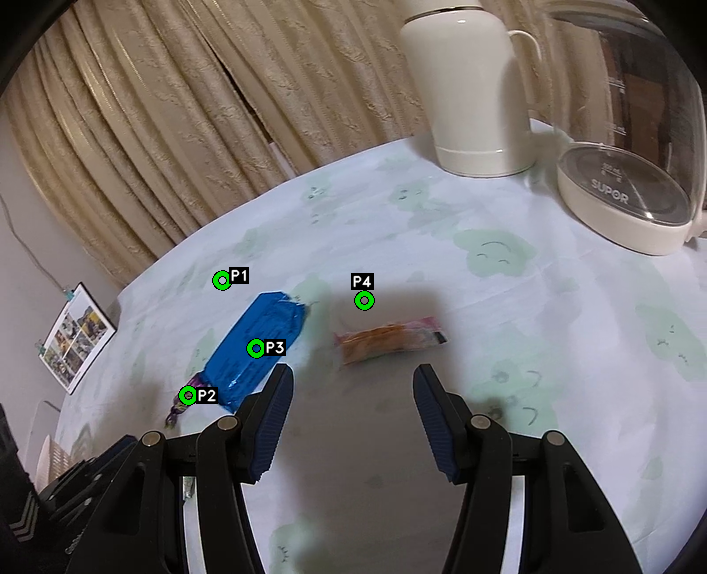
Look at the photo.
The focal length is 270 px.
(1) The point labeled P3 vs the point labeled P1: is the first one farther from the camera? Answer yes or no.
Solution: no
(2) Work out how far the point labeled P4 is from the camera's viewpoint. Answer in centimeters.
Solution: around 19 centimeters
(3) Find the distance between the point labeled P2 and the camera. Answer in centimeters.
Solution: around 19 centimeters
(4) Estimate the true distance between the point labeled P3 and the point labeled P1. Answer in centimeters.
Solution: around 17 centimeters
